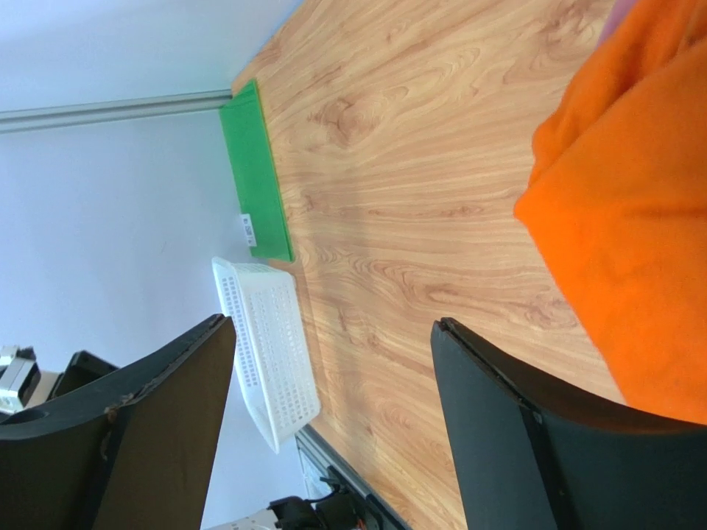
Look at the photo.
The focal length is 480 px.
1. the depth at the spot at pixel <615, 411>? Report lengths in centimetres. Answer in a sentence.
Looking through the camera, the spot at pixel <615, 411> is about 7 centimetres away.
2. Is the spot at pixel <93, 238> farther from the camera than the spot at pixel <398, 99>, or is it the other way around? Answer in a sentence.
Measured from the camera, the farther of the spot at pixel <93, 238> and the spot at pixel <398, 99> is the spot at pixel <93, 238>.
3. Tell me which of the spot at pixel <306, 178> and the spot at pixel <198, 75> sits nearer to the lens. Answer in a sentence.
Between the spot at pixel <306, 178> and the spot at pixel <198, 75>, the one that comes first in depth is the spot at pixel <306, 178>.
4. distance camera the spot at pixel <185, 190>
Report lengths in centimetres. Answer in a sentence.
Judging by eye, the spot at pixel <185, 190> is 97 centimetres from the camera.
